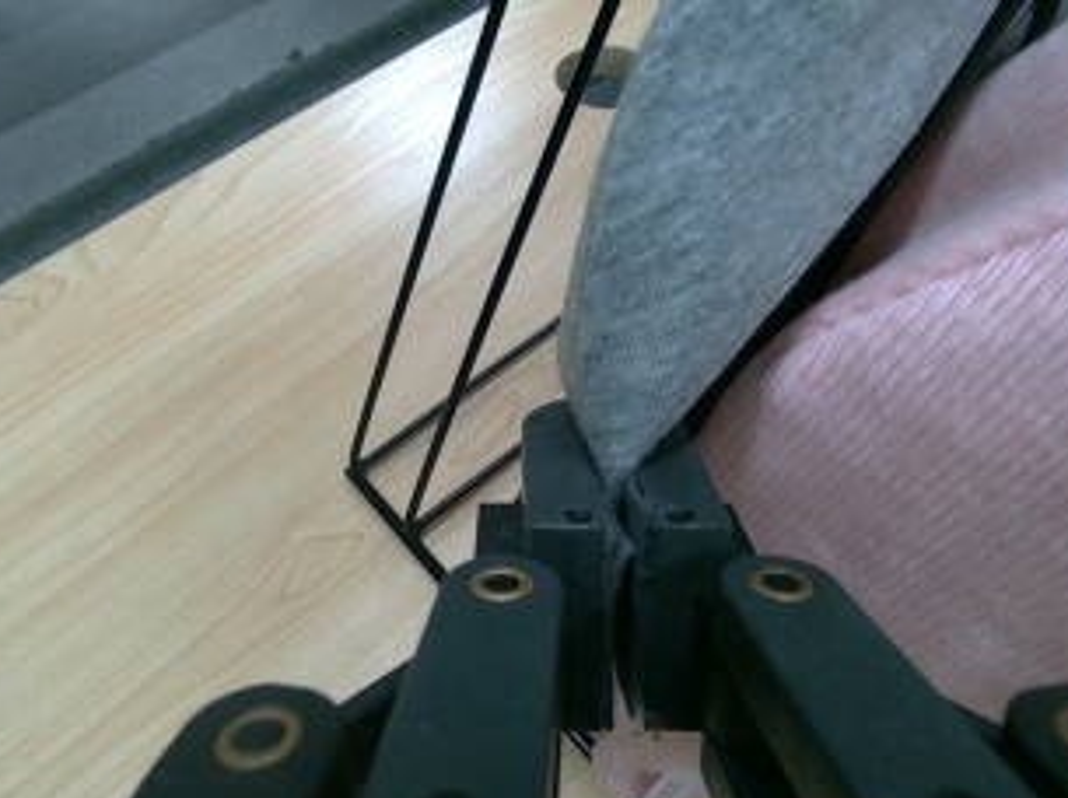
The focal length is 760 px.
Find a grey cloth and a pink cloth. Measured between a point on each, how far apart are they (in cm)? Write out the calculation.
Grey cloth: at (782, 89), depth ~ 7.1 cm
Pink cloth: at (985, 435), depth ~ 8.9 cm
Gap in the image plane ~ 4.4 cm
Depth gap = 8.9 - 7.1 = 1.8 cm
Straight-line distance = sqrt(gap in the image plane**2 + depth gap**2) = sqrt(4.4**2 + 1.8**2) = 4.8 cm
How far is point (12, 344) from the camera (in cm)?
28.9
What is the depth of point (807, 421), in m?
0.101
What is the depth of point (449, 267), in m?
0.305
